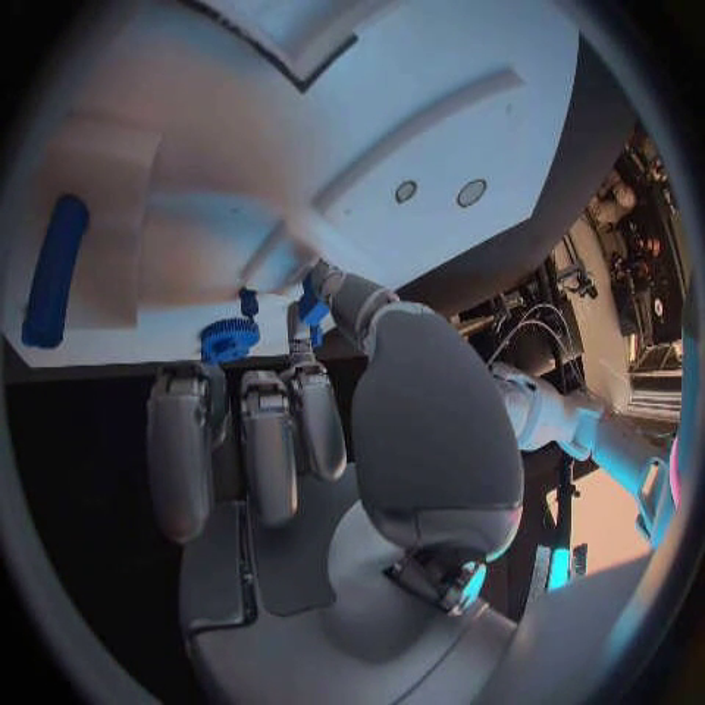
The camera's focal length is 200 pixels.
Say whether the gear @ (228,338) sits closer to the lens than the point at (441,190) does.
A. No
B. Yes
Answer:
A. No
